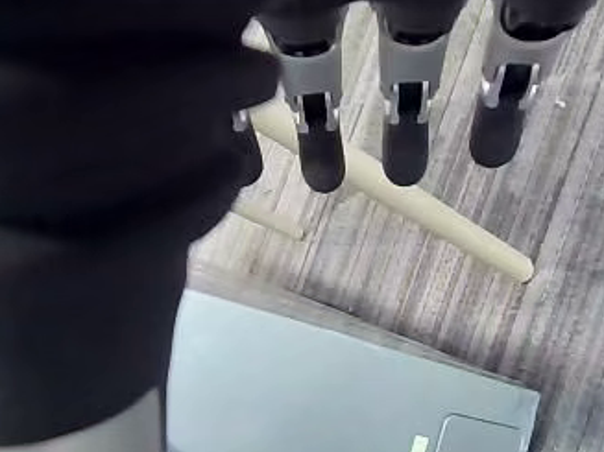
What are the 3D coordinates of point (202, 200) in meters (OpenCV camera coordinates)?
(-0.011, -0.003, 0.063)

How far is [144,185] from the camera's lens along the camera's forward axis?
0.057m

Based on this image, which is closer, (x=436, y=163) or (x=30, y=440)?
(x=30, y=440)

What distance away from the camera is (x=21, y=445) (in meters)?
0.061

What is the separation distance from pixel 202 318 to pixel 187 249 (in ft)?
0.640

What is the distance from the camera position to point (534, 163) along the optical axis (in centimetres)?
50.6

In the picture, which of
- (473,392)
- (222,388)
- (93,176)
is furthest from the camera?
(473,392)

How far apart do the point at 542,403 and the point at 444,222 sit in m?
0.152

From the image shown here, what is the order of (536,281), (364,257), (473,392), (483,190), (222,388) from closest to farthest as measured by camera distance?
1. (222,388)
2. (473,392)
3. (536,281)
4. (483,190)
5. (364,257)

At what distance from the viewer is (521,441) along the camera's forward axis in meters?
0.377

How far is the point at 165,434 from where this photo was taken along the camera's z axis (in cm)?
7.6

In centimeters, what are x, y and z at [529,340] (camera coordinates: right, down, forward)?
(17.6, 8.9, 44.1)

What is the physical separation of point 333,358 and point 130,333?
23.9 centimetres

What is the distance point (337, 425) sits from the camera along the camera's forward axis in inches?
11.50

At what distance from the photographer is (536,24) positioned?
4.85 inches

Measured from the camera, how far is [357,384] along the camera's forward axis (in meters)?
0.300

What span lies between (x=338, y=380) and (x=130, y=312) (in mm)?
245

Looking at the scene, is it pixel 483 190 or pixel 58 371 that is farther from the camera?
pixel 483 190

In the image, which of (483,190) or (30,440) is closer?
(30,440)

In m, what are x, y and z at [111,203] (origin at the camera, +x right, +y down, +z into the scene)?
(-0.018, -0.002, 0.055)

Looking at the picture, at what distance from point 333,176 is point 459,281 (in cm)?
36.2

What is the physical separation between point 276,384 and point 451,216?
7.86 inches

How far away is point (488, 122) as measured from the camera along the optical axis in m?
0.164
